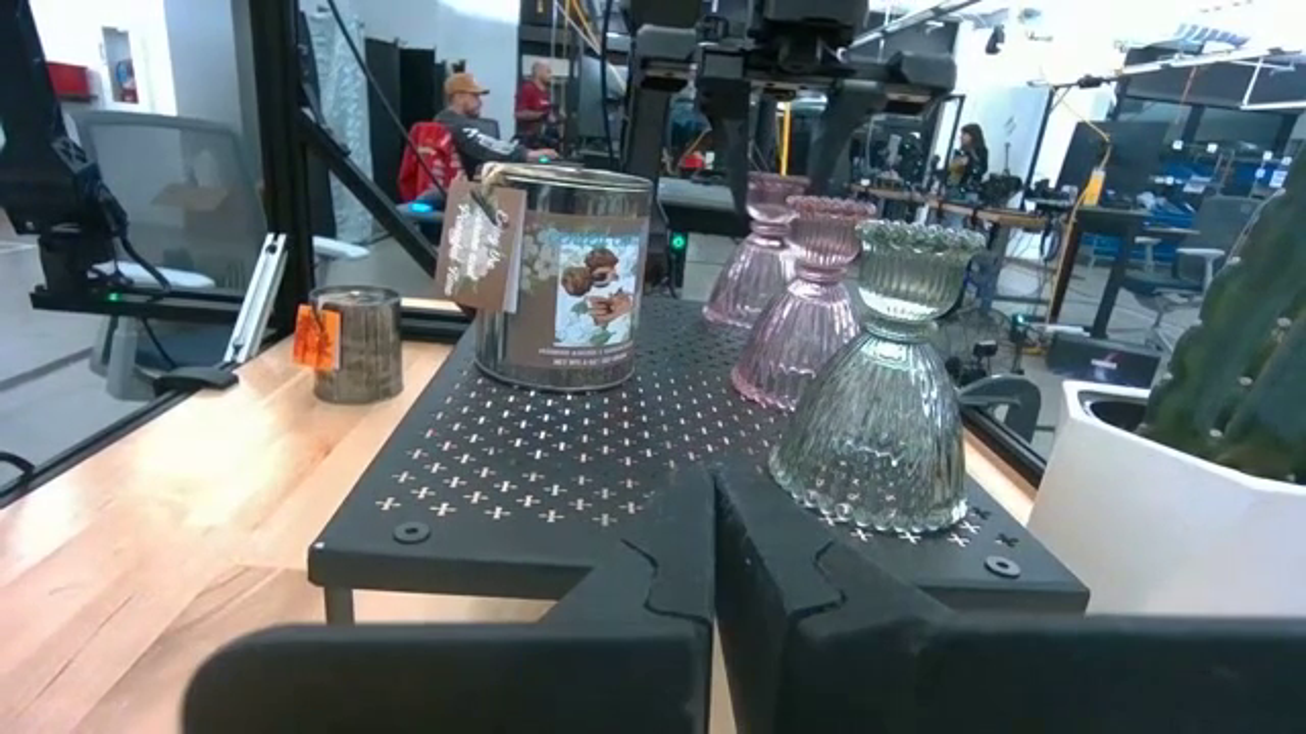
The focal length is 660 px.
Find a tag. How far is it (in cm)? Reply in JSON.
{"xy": [315, 325], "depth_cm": 54.7}
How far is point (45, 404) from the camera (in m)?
2.30
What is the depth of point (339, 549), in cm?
17.2
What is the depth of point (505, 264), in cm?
26.8
